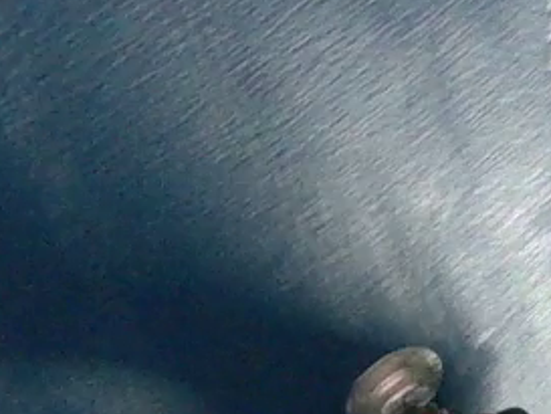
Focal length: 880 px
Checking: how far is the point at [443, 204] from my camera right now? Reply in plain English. Close to 81 millimeters.
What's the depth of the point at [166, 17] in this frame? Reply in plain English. Close to 66 millimeters.
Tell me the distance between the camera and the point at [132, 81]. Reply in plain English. 67 millimeters.
